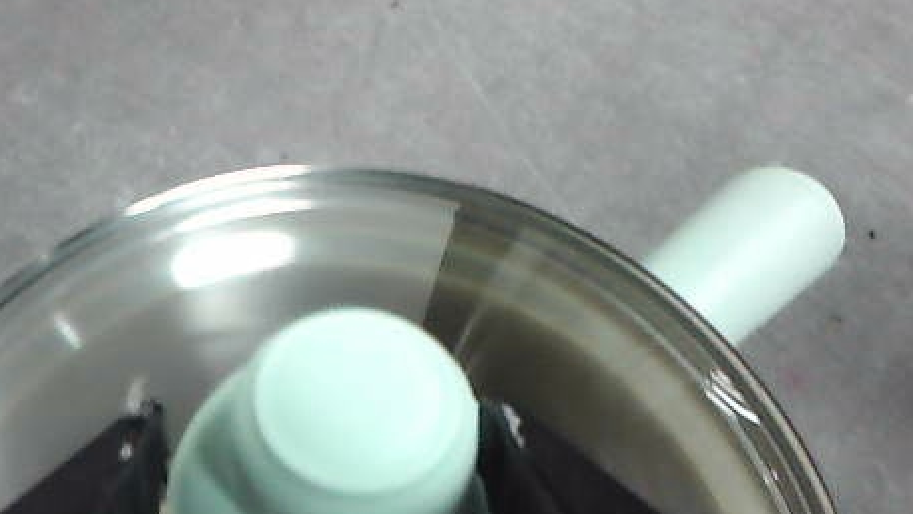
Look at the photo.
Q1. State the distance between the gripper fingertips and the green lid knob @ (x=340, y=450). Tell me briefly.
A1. The distance from the fingertips to the green lid knob @ (x=340, y=450) is 2.8 centimeters.

